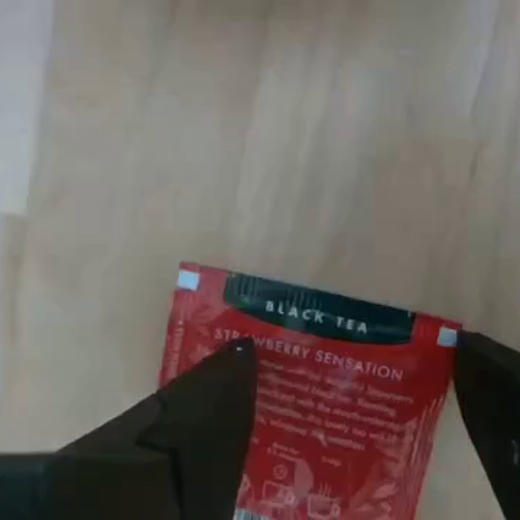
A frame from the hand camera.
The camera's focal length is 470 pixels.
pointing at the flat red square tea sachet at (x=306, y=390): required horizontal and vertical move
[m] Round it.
0.01 m left, 0.00 m down
